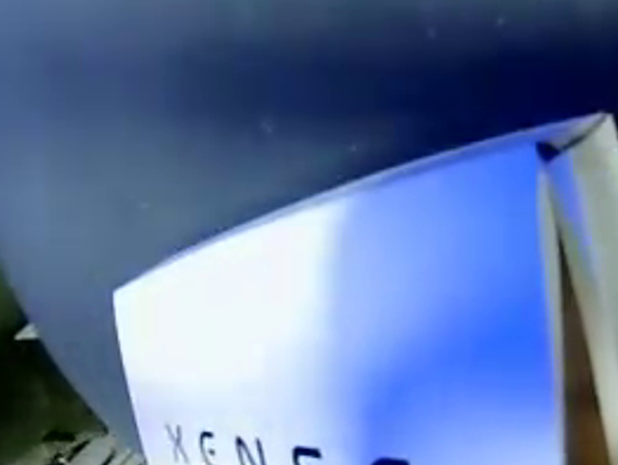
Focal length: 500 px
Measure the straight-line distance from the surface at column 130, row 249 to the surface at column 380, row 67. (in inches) roughly 7.7 in
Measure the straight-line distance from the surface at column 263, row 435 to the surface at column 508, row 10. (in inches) roughly 4.7 in
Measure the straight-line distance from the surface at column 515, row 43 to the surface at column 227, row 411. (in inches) roughly 4.8 in
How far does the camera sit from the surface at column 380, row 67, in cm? roughly 12.4 cm
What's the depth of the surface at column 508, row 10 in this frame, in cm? roughly 9.7 cm
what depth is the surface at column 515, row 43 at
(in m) roughly 0.099 m
